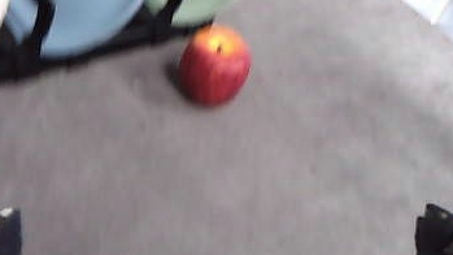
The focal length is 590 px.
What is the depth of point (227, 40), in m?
0.587
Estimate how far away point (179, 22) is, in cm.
64.8
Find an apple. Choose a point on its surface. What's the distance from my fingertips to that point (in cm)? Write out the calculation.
Where the fingertips would meet: pixel (221, 227), depth: about 13.3 cm
Apple: pixel (214, 67), depth: about 56.4 cm
Ahead = object depth - fingertip depth = 56.4 - 13.3 = 43.1 cm
Right of the fingertips: about -0.7 cm
Down from the fingertips: about -6.6 cm
Straight-line distance = sqrt(ahead^2 + right^2 + down^2) = sqrt(43.1^2 + (-0.7)^2 + (-6.6)^2) = 43.6 cm
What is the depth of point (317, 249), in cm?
52.9
